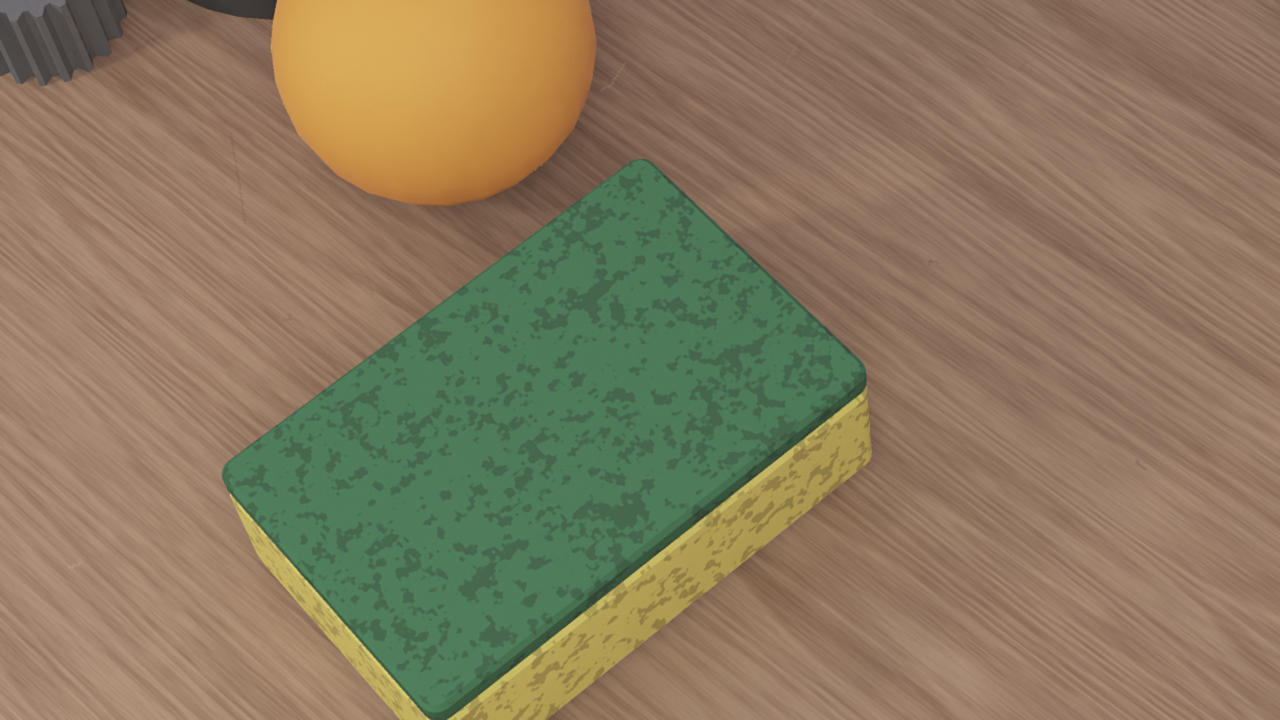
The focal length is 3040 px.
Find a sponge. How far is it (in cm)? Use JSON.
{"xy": [554, 458], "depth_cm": 57.2}
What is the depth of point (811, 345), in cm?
57.9
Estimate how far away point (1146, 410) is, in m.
0.605
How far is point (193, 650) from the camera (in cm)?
59.9
